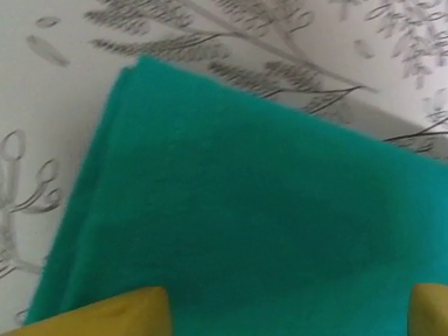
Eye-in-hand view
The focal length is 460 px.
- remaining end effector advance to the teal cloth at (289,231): 0.7 inches
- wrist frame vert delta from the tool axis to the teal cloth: Up by 0.2 inches
